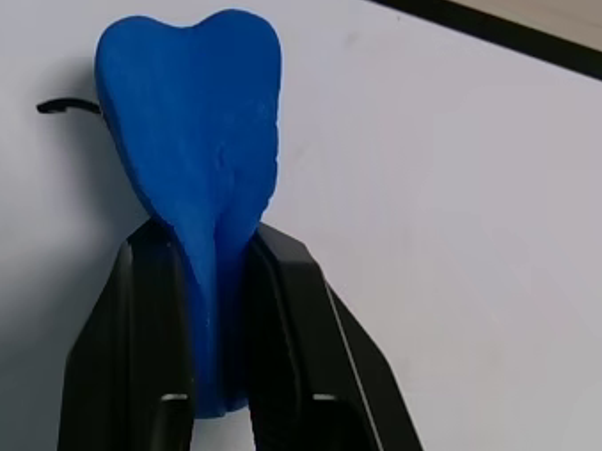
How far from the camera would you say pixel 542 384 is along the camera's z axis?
17.3 cm

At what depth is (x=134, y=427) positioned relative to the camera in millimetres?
77

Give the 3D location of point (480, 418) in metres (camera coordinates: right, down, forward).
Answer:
(0.041, 0.044, 0.171)

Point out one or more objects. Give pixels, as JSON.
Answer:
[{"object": "eraser", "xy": [189, 119]}, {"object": "short black stroke", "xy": [64, 105]}]

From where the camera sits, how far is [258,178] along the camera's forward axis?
13.0 centimetres

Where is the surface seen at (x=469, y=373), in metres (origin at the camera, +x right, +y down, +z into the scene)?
(0.039, 0.034, 0.172)

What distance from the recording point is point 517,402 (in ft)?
0.56

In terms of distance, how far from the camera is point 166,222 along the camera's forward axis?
0.12 meters

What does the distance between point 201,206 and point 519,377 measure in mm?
92

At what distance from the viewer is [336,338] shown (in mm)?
97

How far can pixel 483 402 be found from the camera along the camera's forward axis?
17.2 centimetres

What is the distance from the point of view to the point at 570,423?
17.2cm

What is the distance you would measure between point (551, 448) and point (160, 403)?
12.1cm
